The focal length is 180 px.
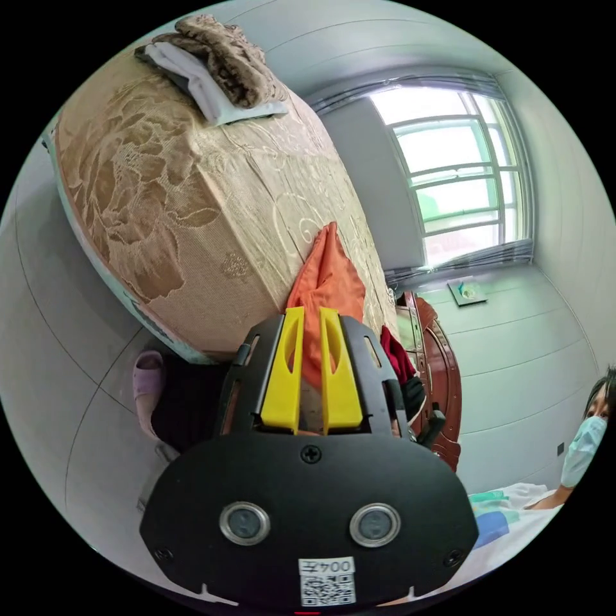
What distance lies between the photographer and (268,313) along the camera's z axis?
0.276m

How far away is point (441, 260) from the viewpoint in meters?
2.660

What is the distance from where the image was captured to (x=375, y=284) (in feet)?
4.377

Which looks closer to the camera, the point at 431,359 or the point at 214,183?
the point at 214,183

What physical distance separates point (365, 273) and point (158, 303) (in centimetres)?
103.3

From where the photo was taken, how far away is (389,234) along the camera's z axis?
258.7 centimetres

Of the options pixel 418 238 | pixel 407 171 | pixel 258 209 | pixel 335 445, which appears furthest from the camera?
pixel 418 238

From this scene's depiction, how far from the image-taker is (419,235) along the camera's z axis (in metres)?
2.476

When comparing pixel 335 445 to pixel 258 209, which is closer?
pixel 335 445

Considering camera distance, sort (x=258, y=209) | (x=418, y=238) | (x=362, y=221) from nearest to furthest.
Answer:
(x=258, y=209), (x=362, y=221), (x=418, y=238)

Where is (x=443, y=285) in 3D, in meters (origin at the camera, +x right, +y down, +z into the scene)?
(2.304, -0.499, 2.656)

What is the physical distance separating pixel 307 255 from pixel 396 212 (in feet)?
8.824

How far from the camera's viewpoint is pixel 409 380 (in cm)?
113.1

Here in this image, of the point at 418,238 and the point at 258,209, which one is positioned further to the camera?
the point at 418,238

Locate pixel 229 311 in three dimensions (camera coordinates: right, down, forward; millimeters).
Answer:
(-118, -3, 245)

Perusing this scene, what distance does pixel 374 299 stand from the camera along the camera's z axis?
1.185m

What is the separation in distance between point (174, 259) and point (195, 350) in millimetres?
186

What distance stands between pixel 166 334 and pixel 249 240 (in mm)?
248

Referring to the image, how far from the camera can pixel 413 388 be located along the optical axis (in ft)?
3.661

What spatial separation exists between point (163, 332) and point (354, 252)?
2.861 ft

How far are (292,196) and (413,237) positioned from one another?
287.1cm

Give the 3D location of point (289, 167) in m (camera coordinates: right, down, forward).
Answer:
(-0.064, -0.420, 0.417)

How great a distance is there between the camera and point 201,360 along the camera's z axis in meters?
0.338
